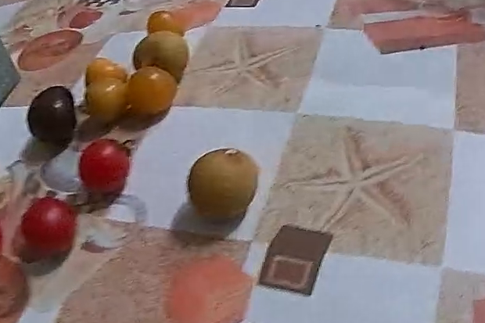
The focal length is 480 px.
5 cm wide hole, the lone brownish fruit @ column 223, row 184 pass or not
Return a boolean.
True
